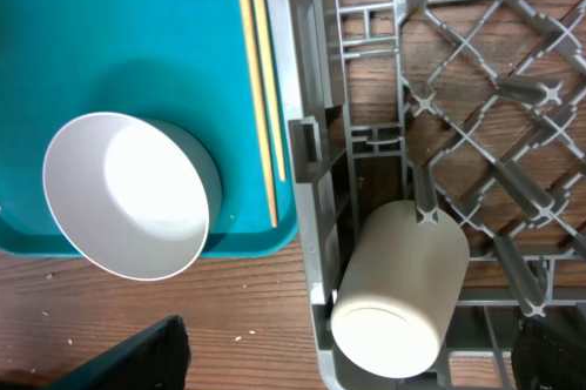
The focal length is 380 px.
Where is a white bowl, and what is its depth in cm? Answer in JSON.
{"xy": [132, 175], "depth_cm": 29.6}
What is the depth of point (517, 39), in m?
0.232
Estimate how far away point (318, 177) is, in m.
0.186
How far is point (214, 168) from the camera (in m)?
0.277
